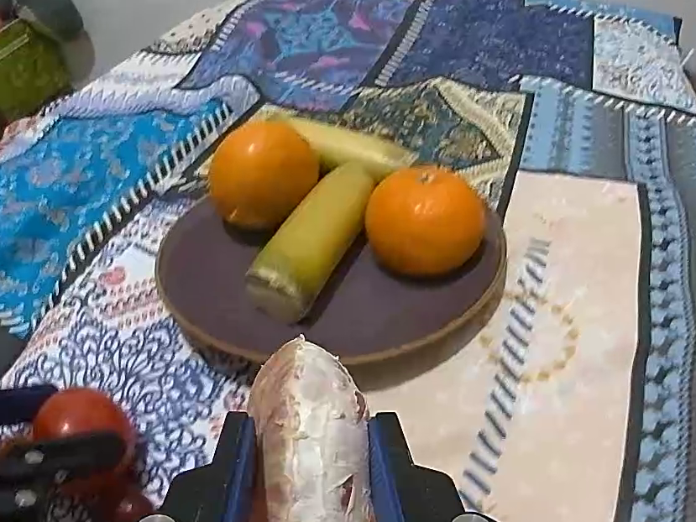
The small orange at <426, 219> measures 6.2 centimetres across.
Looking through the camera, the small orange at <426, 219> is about 24.7 centimetres away.
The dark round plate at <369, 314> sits 25.7 centimetres from the camera.
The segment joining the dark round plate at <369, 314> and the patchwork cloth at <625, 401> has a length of 13.4 centimetres.
